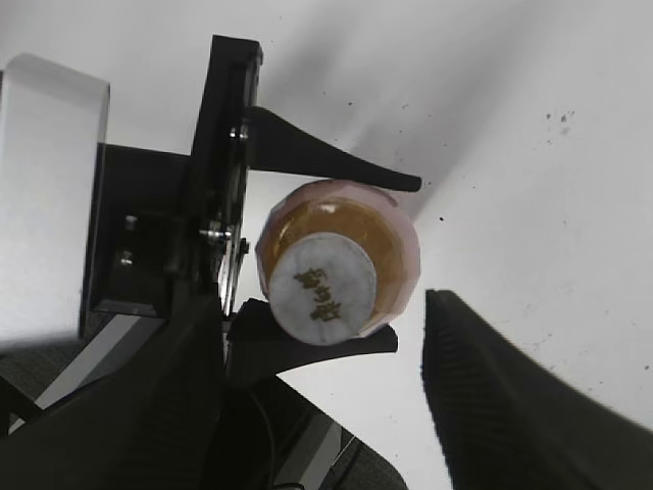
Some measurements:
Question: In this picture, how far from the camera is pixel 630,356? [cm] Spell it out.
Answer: Thirty-three centimetres.

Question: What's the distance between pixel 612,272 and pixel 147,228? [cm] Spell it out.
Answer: Thirty centimetres.

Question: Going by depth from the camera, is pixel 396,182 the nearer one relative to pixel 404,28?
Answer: Yes.

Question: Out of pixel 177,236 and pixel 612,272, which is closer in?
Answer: Pixel 177,236.

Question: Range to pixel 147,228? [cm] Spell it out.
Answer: Seventeen centimetres.

